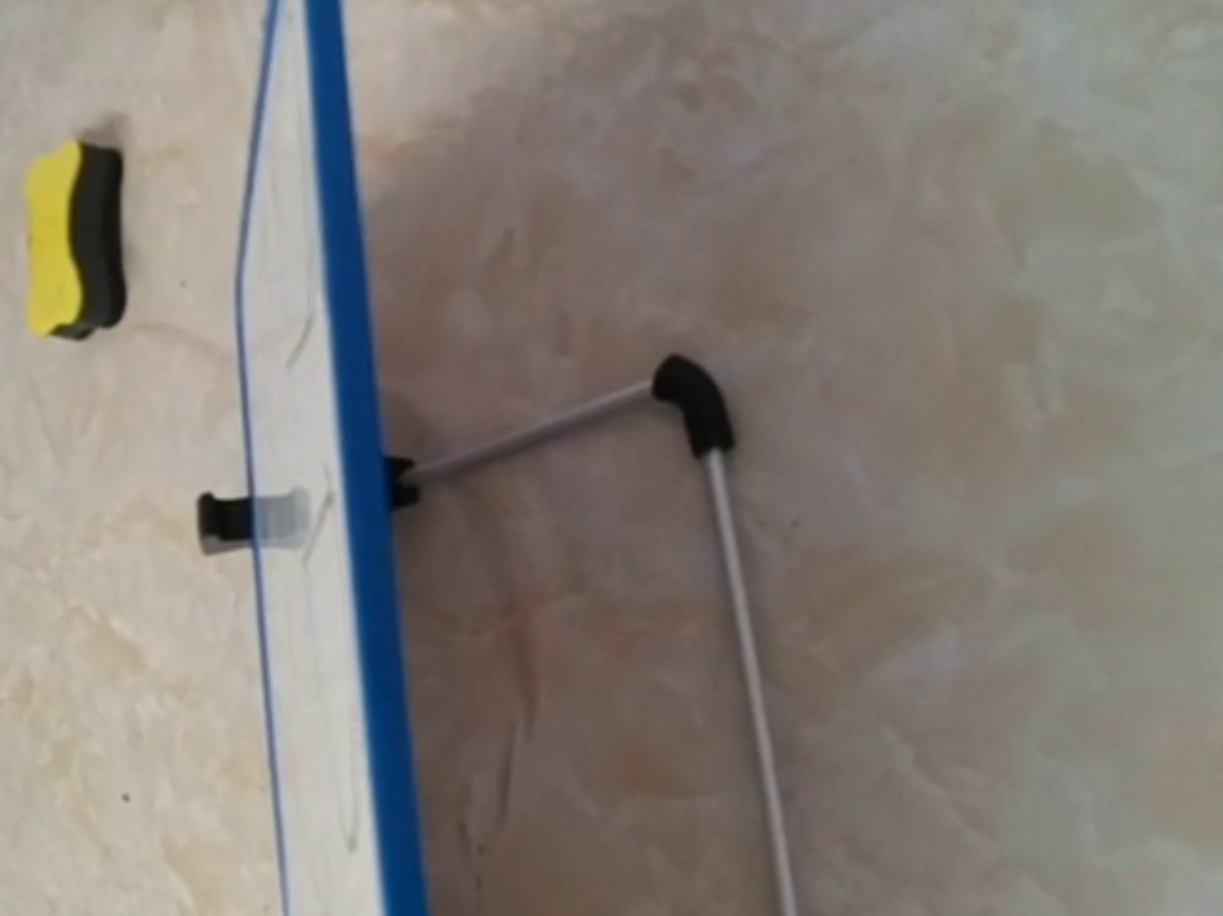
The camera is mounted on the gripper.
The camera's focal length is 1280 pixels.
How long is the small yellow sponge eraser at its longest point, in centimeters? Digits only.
7
